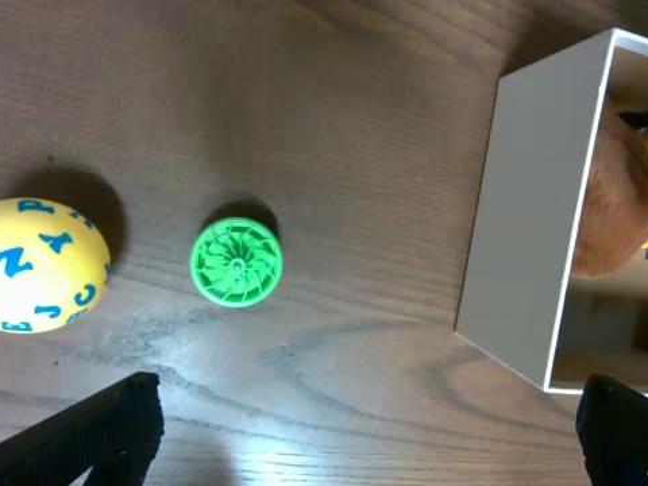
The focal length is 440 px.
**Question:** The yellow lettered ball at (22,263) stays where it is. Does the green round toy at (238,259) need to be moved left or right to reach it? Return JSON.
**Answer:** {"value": "left"}

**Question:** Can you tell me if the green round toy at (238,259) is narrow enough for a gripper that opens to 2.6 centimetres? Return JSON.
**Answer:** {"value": false}

